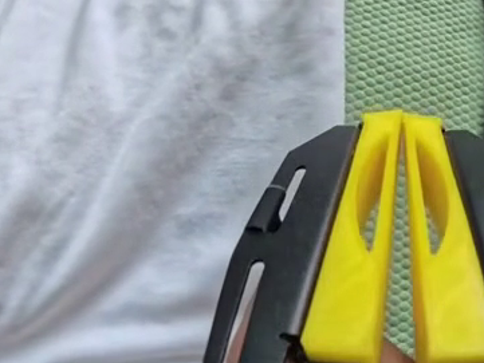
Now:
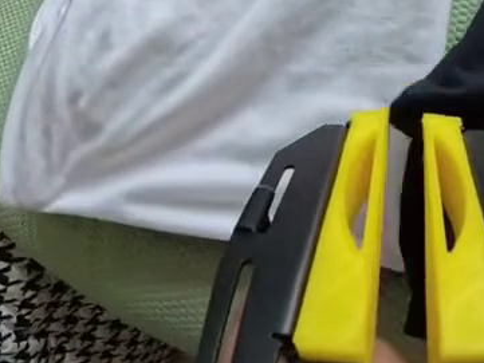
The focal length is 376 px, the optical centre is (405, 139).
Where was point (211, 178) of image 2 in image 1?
[125, 342]
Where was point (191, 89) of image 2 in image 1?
[77, 256]
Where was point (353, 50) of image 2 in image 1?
[241, 184]
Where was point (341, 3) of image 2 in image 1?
[219, 126]
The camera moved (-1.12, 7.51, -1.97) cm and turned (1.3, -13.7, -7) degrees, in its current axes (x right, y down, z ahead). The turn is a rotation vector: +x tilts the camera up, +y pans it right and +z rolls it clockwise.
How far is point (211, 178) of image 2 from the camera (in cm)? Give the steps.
Same point in image 1: (125, 342)
Lens distortion: too large to triangulate
Estimated depth ~ 20.4 cm
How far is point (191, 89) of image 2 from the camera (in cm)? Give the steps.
Same point in image 1: (77, 256)
Lens distortion: too large to triangulate
Estimated depth ~ 20.0 cm
